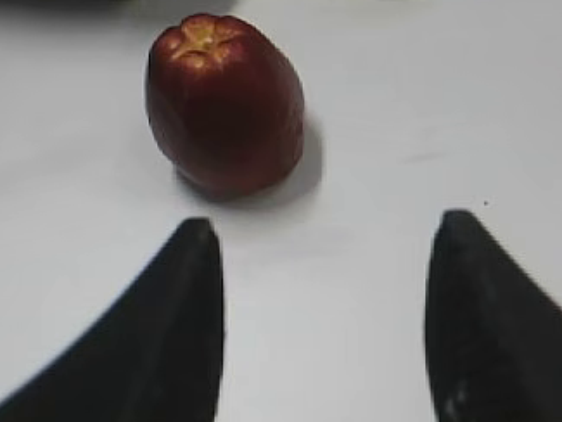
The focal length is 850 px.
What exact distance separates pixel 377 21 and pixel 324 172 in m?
0.109

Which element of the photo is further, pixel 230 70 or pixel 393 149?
pixel 393 149

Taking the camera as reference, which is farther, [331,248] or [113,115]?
[113,115]

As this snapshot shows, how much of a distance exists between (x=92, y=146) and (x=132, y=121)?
0.080ft

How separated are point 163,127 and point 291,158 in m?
0.063

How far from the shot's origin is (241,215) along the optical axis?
0.425 m

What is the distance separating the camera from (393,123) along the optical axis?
438mm

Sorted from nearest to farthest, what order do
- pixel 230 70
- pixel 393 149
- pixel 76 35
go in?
pixel 230 70
pixel 393 149
pixel 76 35

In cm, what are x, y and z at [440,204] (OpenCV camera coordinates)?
(7.7, -0.3, 40.8)

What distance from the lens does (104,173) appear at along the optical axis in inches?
17.78

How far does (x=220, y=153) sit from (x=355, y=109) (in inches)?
3.72

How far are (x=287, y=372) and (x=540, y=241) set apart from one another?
5.03 inches

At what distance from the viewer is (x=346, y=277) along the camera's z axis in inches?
15.64

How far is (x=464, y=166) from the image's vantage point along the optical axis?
1.364 feet

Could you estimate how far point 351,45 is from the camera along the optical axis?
47.4 cm

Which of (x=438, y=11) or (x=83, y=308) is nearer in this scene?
(x=83, y=308)

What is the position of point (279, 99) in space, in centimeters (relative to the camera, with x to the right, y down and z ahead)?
(-0.1, -5.1, 38.3)

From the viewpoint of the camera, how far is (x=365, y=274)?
396 mm

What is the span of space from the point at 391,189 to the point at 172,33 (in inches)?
5.11

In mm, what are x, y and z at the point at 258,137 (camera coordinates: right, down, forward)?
(-10, -33, 385)

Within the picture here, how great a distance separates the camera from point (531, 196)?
399 millimetres

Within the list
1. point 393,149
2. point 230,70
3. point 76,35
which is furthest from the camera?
point 76,35

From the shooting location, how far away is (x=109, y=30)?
0.509 m
